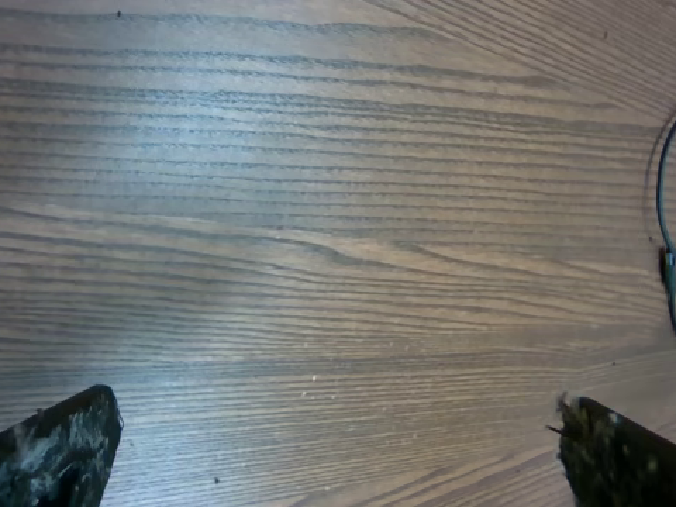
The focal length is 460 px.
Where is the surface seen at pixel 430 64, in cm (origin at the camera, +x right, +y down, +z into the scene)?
(5.2, -10.6, 25.5)

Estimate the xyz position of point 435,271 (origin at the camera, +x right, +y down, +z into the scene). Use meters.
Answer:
(0.062, 0.011, 0.289)

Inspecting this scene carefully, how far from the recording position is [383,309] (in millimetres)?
278

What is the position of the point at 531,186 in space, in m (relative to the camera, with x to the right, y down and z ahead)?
(0.133, -0.046, 0.311)

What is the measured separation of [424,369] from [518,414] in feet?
0.38

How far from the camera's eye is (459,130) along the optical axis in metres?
0.27

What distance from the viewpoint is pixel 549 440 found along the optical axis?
38.7cm

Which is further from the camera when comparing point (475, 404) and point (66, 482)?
point (475, 404)

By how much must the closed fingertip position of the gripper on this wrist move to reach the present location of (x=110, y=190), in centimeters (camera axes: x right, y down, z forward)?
(-9.9, -6.1, 10.4)

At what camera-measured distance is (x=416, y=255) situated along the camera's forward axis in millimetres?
280

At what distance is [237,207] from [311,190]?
1.59 inches

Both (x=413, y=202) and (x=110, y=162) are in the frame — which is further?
(x=413, y=202)

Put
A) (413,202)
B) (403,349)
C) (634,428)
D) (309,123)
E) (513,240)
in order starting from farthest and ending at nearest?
(513,240), (403,349), (413,202), (309,123), (634,428)

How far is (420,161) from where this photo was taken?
26.6 cm

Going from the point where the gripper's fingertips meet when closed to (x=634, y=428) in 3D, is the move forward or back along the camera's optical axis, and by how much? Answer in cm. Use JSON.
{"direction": "back", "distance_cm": 2.0}

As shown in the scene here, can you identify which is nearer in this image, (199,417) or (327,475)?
(199,417)

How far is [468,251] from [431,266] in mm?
30

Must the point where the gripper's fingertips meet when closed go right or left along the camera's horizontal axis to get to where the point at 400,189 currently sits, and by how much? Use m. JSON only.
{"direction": "right", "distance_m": 0.036}

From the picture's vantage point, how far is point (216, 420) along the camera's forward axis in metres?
0.24

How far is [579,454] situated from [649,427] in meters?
0.48

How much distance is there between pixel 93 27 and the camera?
183mm

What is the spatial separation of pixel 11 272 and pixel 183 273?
2.68 inches

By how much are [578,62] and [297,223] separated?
0.742 feet

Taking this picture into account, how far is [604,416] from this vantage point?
81mm

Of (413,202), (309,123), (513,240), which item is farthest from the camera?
(513,240)

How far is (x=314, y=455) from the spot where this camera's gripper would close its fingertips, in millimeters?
205

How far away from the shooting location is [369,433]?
29.4cm
